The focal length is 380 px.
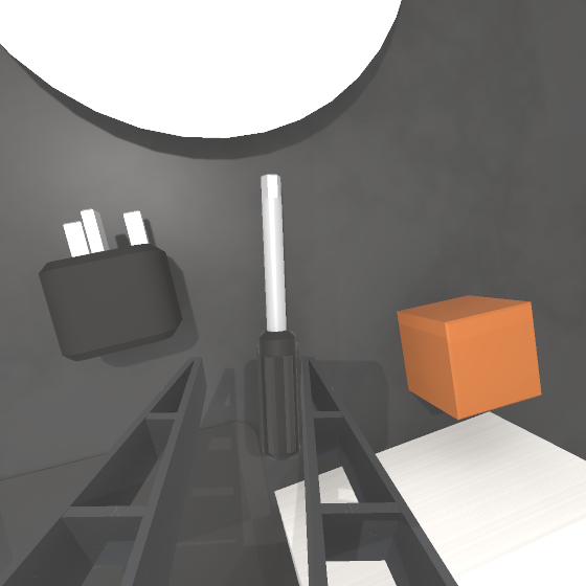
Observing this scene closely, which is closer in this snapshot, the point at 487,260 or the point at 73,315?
the point at 73,315

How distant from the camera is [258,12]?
16.1 cm

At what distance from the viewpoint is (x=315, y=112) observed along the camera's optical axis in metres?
0.17

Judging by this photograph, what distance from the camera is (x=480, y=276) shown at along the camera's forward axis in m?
0.20

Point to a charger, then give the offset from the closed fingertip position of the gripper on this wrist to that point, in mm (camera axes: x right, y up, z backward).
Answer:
[109, 291], offset (-48, 26, -6)

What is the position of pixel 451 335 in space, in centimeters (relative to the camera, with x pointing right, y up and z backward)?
(6.3, -1.7, -15.0)

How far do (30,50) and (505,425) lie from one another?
0.26 metres

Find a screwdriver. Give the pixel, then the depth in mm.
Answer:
(276,341), 158 mm

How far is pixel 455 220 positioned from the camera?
19.3cm

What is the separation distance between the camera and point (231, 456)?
0.572ft

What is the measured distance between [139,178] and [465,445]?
19.1 cm

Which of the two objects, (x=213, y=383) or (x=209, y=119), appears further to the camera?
(x=213, y=383)

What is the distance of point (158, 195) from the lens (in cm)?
16.1

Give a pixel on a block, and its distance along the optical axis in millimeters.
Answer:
[470, 354], 152 millimeters

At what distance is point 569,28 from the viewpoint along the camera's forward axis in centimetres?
20.0

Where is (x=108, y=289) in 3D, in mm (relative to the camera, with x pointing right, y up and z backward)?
(-61, 1, -125)

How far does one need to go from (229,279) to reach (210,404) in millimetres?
57

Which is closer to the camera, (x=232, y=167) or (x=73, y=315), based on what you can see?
(x=73, y=315)

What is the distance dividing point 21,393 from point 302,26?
0.19m

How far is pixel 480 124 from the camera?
19.2 cm
